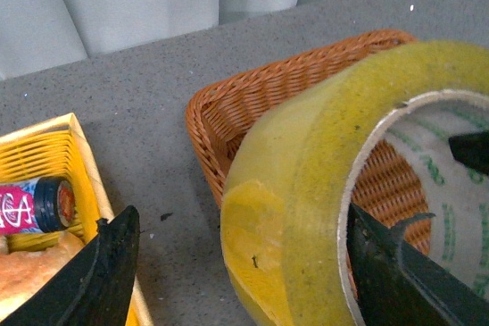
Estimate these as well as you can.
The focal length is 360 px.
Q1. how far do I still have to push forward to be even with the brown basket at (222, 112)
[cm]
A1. About 23.0 cm.

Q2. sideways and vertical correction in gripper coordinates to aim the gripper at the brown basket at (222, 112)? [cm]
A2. 0.8 cm to the right, 6.3 cm down.

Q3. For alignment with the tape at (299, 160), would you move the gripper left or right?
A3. Right.

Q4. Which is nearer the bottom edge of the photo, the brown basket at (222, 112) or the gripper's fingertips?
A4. The gripper's fingertips.

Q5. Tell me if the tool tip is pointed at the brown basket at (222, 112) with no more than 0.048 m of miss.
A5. No.

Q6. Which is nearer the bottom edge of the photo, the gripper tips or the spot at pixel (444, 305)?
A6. The spot at pixel (444, 305).

